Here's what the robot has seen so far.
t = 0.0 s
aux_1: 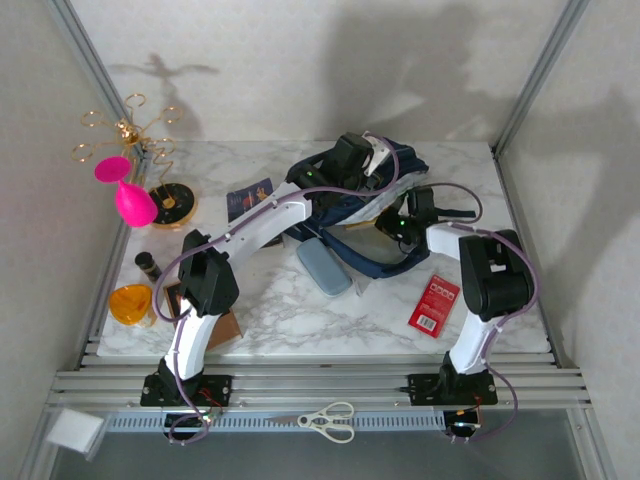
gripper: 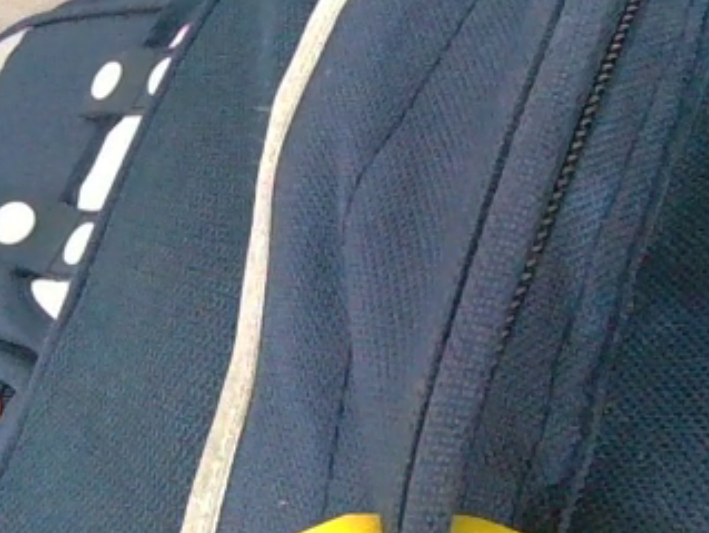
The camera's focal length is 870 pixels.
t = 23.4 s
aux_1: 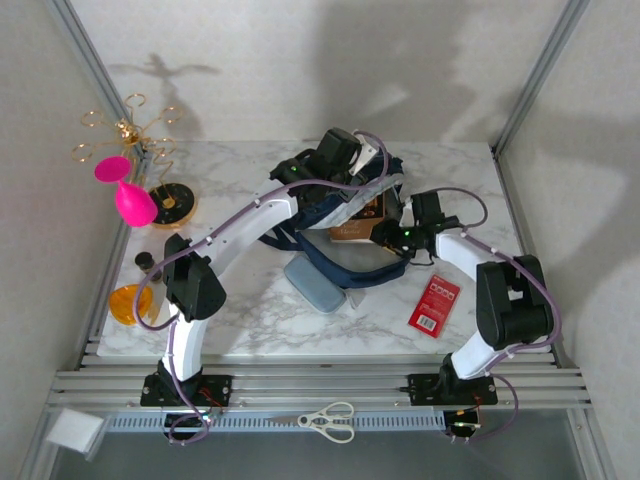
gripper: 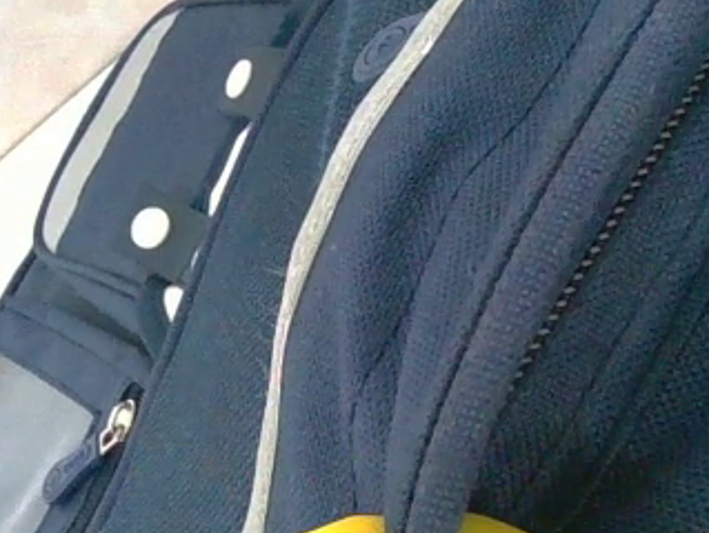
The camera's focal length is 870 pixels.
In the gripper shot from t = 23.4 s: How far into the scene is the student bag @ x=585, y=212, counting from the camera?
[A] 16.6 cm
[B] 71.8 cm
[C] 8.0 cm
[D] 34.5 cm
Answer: C
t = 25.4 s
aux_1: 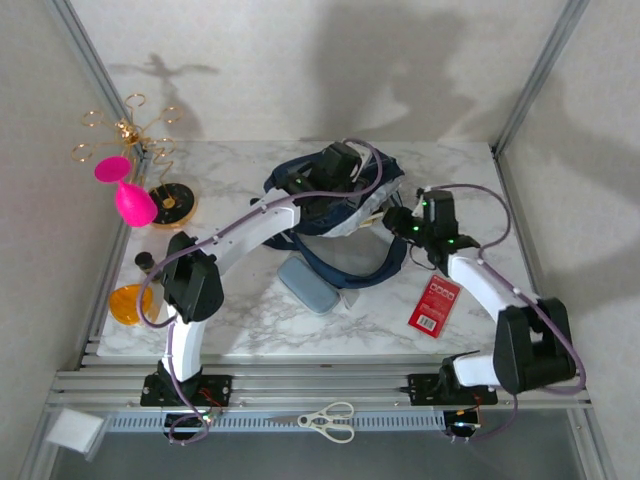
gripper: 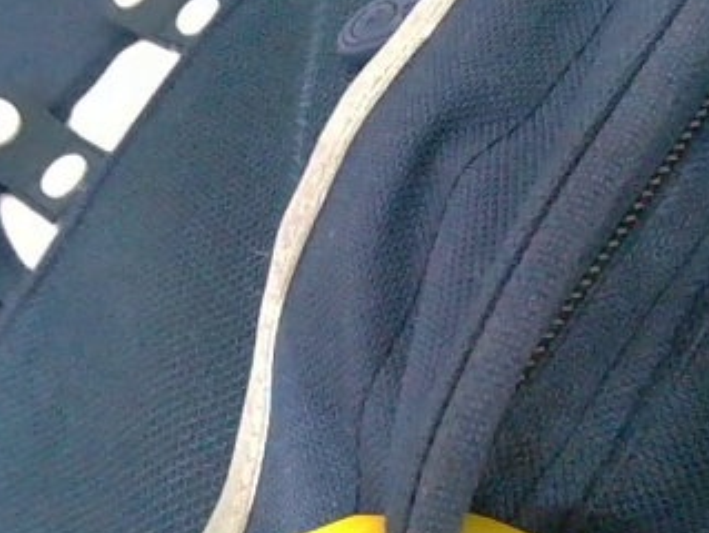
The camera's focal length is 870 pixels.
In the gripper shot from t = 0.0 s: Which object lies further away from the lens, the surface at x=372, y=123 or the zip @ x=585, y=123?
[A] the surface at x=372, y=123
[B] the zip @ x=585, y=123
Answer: A
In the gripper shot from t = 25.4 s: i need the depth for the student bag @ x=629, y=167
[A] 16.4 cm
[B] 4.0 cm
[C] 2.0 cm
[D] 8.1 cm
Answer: D
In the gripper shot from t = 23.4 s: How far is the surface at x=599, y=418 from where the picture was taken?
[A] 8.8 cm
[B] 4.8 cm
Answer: A
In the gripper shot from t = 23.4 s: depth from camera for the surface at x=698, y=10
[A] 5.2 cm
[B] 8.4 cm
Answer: B
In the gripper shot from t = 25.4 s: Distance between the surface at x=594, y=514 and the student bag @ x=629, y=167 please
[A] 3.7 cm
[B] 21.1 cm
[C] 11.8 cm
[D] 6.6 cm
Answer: A
